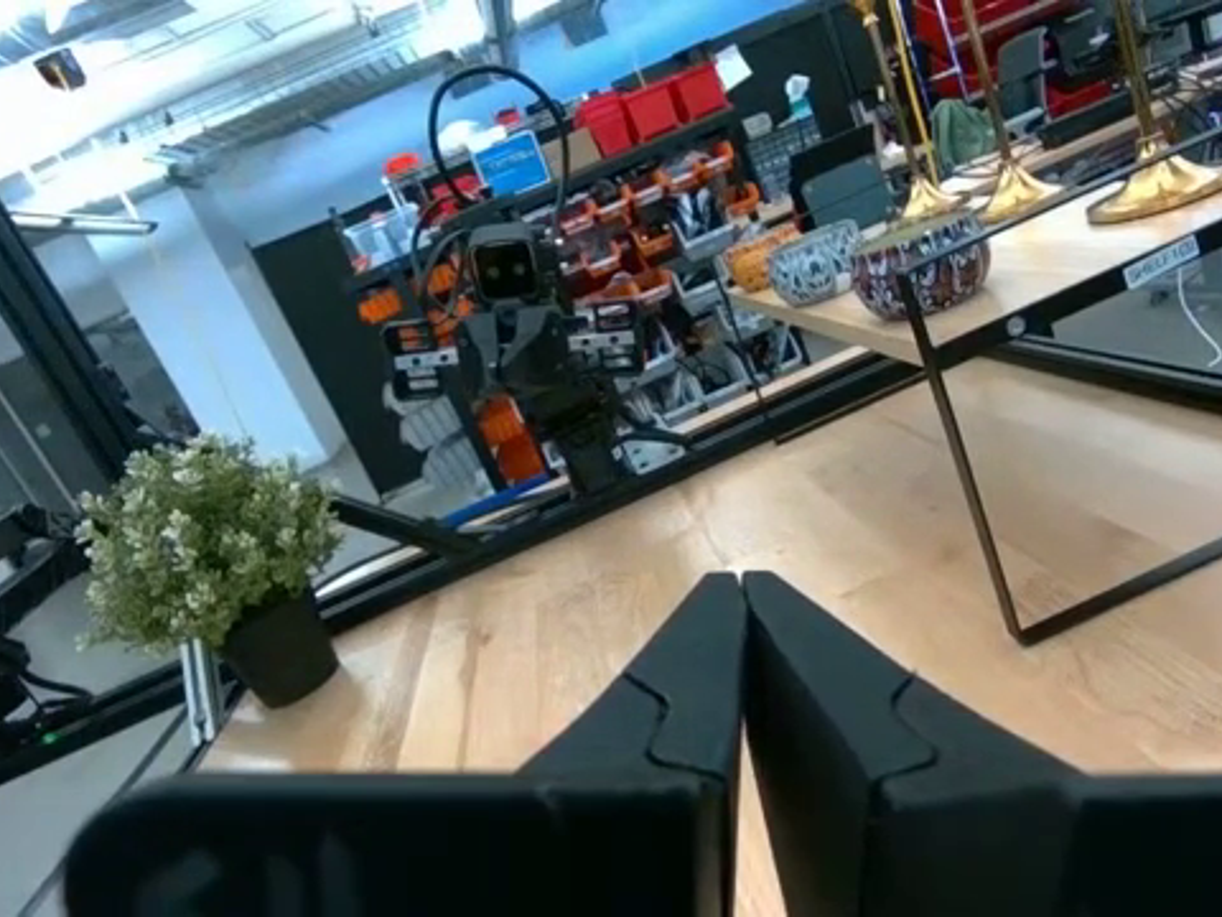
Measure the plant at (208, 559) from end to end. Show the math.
Real span ≈ 15.4 cm
Edge pixels: (200, 436), (215, 645)
Span in the image = sqrt((215 - 200)^2 + (645 - 436)^2) = 210 px
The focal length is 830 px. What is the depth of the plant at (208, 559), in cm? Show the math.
Distance = focal length * real span / span in the image = 830 * 15.4 / 210 = 60.9 cm
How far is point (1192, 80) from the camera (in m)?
2.460
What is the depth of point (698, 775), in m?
0.056
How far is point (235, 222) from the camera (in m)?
4.781
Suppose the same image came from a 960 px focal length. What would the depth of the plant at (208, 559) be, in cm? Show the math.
Distance = focal length * real span / span in the image = 960 * 15.4 / 210 = 70.4 cm
